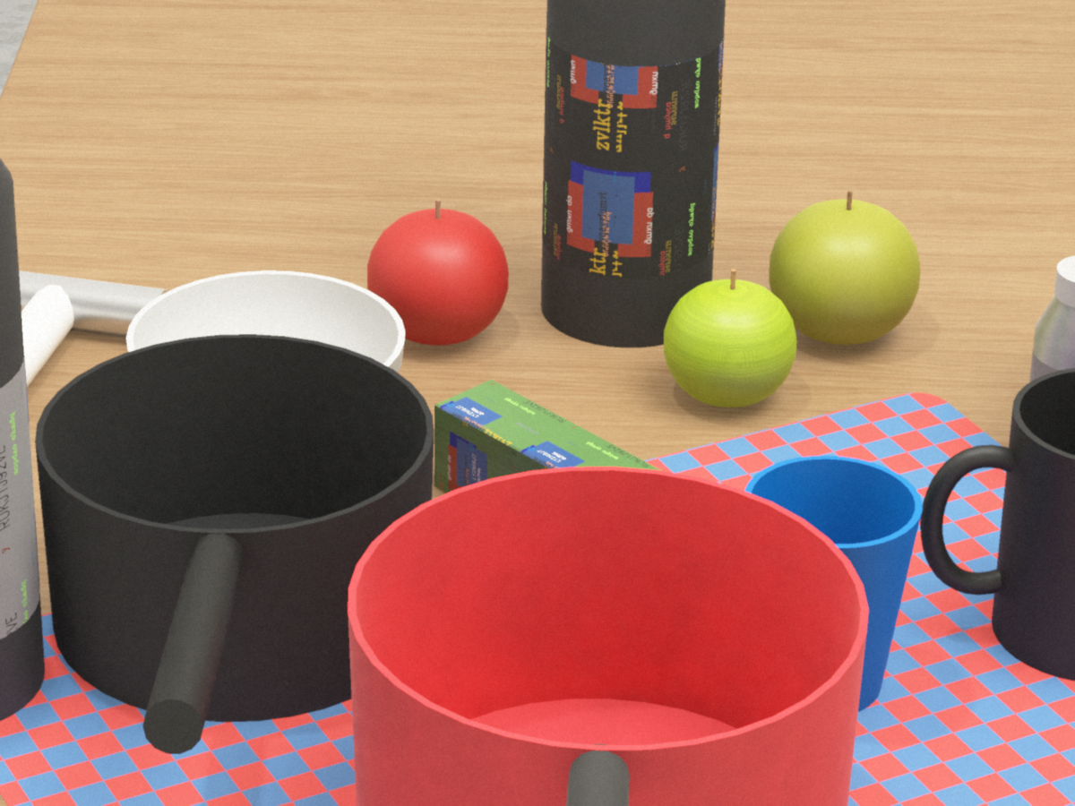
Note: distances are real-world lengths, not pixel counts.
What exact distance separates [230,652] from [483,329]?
34.4cm

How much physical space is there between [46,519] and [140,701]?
0.087m

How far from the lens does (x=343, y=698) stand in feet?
4.757

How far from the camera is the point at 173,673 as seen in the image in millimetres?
1253

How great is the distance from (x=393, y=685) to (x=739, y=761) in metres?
0.130

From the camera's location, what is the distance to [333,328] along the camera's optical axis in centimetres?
167.3

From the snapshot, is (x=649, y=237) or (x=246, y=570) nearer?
(x=246, y=570)

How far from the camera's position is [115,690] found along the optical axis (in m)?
1.448

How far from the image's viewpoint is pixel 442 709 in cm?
124.6

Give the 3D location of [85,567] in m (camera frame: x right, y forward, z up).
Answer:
(-0.189, 1.425, -0.069)

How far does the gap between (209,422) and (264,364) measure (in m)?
0.039

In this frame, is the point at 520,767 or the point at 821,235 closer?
the point at 520,767

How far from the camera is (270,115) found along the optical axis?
1.965 meters

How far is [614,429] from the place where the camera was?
5.437 ft

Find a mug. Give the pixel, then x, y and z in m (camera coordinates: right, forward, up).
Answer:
(1027, 527), at (0.209, 1.457, -0.053)

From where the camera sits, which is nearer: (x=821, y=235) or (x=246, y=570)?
(x=246, y=570)

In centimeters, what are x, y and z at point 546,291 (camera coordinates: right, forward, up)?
(0.4, 174.7, 5.7)

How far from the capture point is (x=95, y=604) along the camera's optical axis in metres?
1.431
